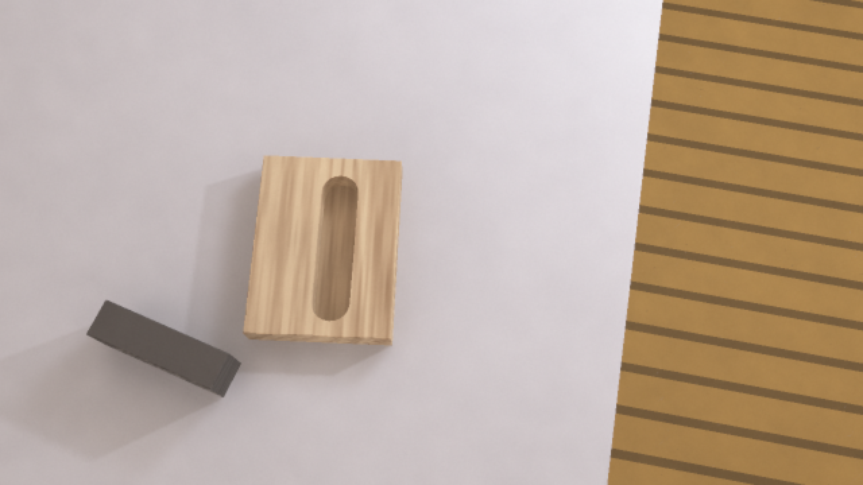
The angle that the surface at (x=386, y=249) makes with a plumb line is 90°.
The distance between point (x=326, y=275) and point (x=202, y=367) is 3.5 inches.
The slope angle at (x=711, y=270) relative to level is 0°.
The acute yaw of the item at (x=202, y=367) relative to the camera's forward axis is 67°.
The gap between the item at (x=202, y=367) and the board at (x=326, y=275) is 0.6 inches.
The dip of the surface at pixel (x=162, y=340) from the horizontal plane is 0°.
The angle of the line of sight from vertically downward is 18°.
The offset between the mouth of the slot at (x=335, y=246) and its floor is 0.6 inches.
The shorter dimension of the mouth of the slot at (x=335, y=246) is 0.9 inches.
